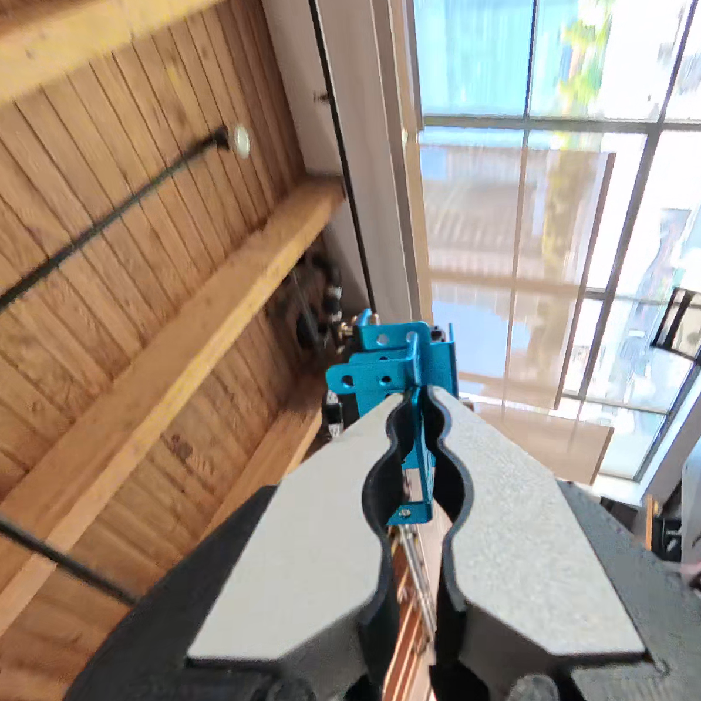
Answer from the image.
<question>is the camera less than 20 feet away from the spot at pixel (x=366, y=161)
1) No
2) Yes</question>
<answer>2</answer>
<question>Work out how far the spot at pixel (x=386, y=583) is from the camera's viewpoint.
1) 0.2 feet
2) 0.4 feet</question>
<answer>1</answer>
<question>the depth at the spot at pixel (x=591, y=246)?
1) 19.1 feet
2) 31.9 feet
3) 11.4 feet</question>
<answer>3</answer>
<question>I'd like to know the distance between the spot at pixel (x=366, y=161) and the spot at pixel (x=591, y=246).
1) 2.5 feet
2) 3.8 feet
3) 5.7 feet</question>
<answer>3</answer>
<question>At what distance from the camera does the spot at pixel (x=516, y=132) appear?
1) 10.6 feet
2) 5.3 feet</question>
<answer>1</answer>
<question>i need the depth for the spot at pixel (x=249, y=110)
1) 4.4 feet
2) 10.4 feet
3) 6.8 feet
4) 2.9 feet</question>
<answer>2</answer>
